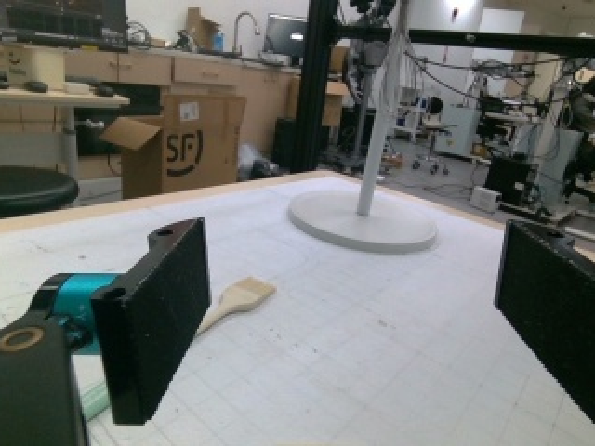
[request] Work out whether the point at (562,43) or the point at (8,294) is the more distant one. Use a full sentence.
[reply] Ranking the point at (562,43) and the point at (8,294) by depth, the farther comes out as the point at (562,43).
[request] Please verify whether the lens is less than 200 in from the point at (525,147). Write 1 for yes and 0 for no.
[reply] 1
[request] depth from camera for the point at (467,132)
Use a full sentence.
[reply] The point at (467,132) sits 184.5 in from the camera.
[request] Where along the depth axis is the point at (38,238), counting from the camera? Use a full sentence.
[reply] In camera coordinates, the point at (38,238) has a depth of 16.3 in.
[request] For this image, determine the depth of the point at (28,77). Use a full sentence.
[reply] The distance between the lens and the point at (28,77) is 59.7 in.
